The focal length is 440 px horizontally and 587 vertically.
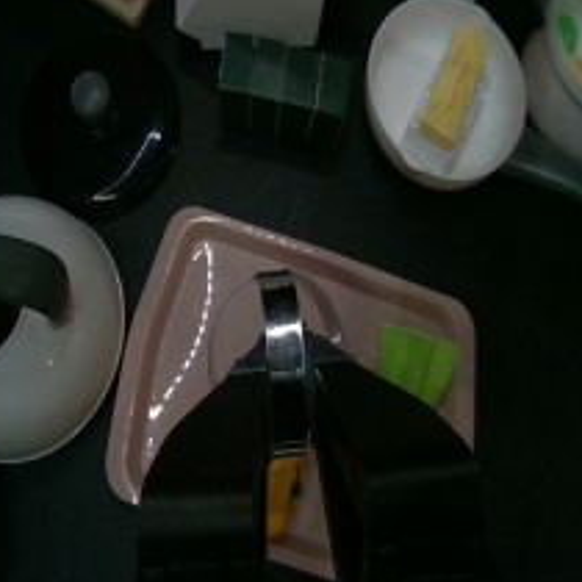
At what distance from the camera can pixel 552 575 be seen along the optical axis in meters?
0.294

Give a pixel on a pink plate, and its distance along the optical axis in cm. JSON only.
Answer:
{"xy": [184, 347], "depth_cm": 29.7}

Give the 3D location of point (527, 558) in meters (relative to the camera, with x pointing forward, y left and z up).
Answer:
(0.294, -0.158, -0.134)

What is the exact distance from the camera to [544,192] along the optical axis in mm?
362

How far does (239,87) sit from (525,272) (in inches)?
9.54

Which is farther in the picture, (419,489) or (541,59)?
(541,59)

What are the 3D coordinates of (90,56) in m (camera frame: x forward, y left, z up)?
(0.321, 0.152, 0.133)

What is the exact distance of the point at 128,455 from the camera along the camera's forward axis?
270mm

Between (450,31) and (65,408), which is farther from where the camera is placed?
(450,31)

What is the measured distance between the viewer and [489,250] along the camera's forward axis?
1.128ft

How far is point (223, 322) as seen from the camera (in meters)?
0.300

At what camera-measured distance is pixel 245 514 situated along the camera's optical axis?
0.230 ft

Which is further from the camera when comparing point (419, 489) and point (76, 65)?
point (76, 65)

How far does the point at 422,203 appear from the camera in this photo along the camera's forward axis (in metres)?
0.347

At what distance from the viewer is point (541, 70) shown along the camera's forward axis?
360 mm

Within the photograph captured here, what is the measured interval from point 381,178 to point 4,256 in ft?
0.857

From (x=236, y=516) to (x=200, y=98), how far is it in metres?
0.318

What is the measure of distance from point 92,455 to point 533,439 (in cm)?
30.3
